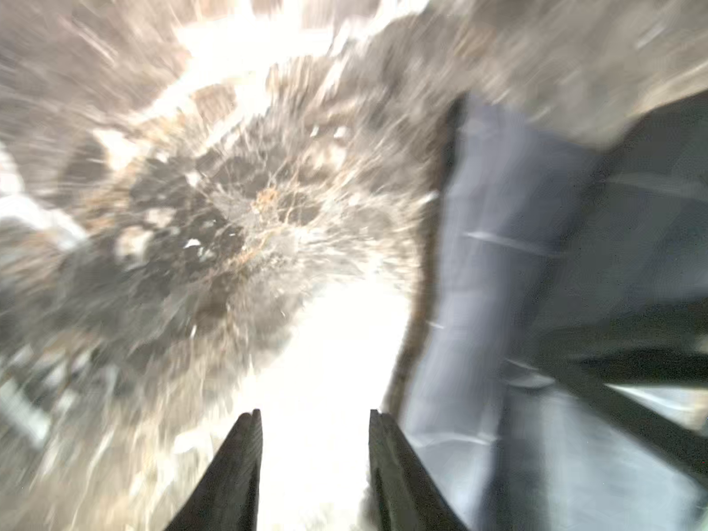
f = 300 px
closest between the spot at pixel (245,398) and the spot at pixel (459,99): the spot at pixel (245,398)
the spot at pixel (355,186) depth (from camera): 13.8 cm
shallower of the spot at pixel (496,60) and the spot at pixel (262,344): the spot at pixel (262,344)
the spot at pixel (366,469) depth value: 15.1 cm
